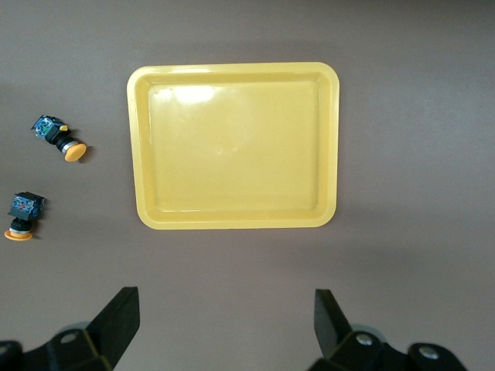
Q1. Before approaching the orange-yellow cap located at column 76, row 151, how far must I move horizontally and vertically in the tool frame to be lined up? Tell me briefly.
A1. Move 10.7 inches left and 3.2 inches up.

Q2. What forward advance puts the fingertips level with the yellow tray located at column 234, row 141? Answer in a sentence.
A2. Projected onto the approach axis, the distance from the fingertips to the yellow tray comes to 14.1 inches.

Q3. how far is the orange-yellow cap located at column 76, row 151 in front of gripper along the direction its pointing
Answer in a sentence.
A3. The along-axis distance from the fingertips to the orange-yellow cap located at column 76, row 151 works out to 13.4 inches.

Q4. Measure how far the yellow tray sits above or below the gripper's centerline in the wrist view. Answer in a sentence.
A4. Relative to where the jaws point in the wrist view, the yellow tray is 3.8 inches up.

